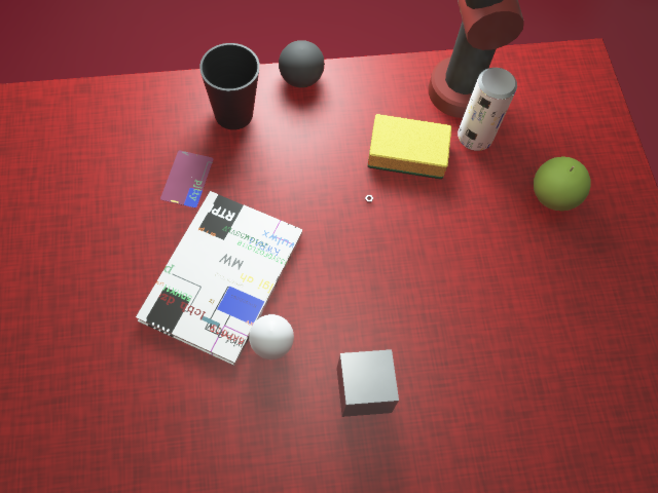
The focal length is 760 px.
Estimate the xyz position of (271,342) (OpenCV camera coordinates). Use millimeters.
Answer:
(-70, 118, 929)

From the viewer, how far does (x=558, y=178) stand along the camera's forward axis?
3.418 feet

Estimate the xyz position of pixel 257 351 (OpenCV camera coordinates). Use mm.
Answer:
(-89, 132, 941)

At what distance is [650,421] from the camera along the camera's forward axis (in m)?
0.97

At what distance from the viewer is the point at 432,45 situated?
2.06 m

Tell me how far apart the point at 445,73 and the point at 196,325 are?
1.748ft

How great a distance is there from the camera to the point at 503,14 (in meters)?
0.97

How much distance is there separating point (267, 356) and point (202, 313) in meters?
0.11

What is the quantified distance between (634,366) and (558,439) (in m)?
0.15

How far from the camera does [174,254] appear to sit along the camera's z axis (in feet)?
3.32

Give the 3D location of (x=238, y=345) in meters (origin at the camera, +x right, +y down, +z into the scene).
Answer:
(-0.116, 0.127, 0.963)

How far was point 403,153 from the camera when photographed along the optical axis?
3.543 ft

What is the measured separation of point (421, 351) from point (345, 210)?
229mm

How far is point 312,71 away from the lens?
111.5 cm

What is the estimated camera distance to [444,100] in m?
1.13

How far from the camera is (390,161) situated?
1.08 metres

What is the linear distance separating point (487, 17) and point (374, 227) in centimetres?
31.3

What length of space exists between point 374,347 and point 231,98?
392 millimetres
